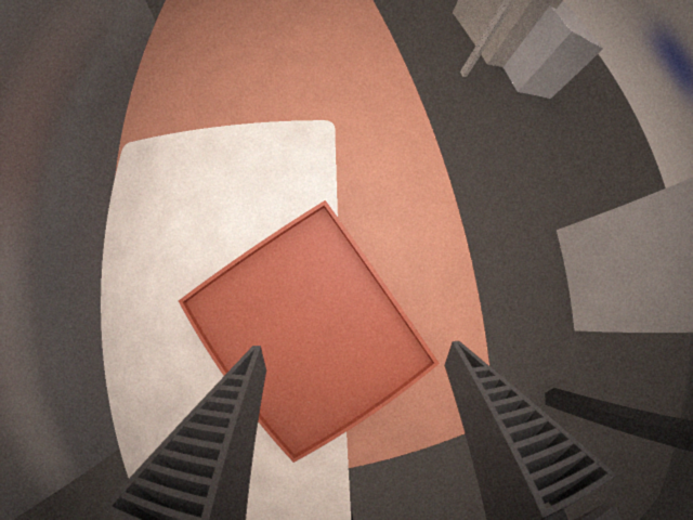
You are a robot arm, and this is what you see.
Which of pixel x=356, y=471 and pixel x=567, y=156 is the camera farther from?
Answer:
pixel x=567, y=156
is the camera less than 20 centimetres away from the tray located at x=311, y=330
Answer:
Nope.
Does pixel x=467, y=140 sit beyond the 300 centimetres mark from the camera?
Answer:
Nope.
